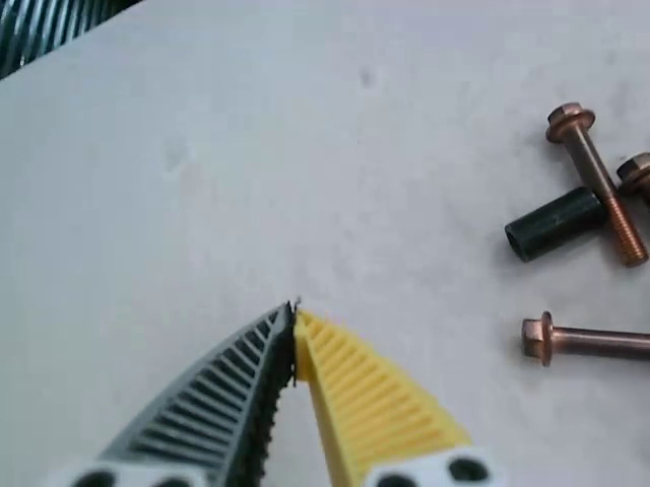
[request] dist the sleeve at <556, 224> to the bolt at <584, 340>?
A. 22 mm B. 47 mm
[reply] B
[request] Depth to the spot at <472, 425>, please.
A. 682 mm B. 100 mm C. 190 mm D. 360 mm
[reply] C
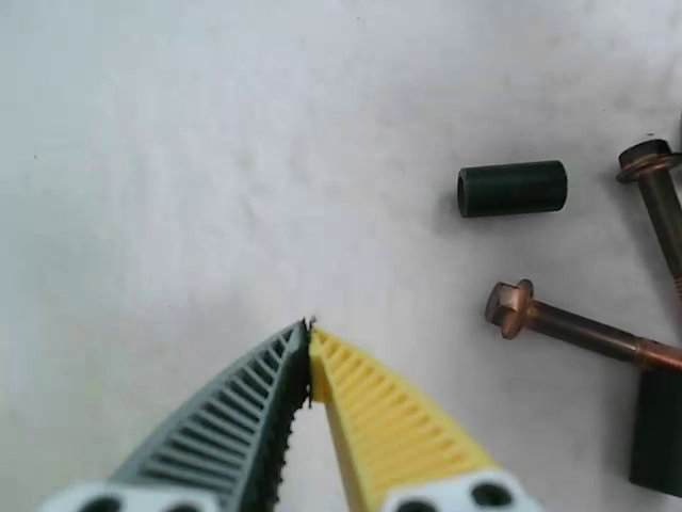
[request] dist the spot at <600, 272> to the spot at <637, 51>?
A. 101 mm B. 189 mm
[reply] A
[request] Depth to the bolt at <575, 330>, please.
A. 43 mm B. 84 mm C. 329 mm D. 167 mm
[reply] D
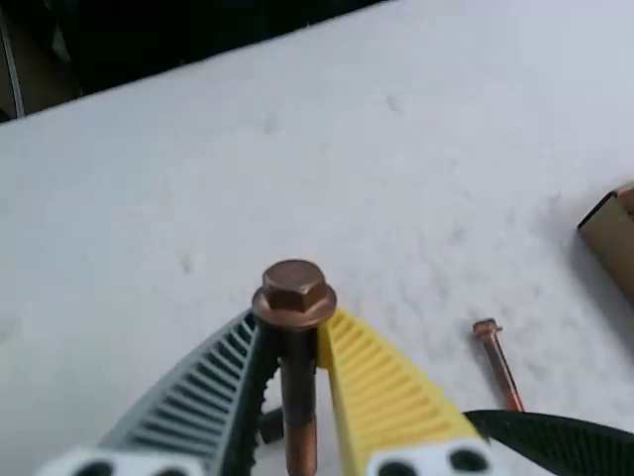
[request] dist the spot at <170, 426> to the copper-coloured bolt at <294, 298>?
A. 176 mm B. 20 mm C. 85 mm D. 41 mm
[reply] D
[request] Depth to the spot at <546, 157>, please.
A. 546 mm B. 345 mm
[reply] B
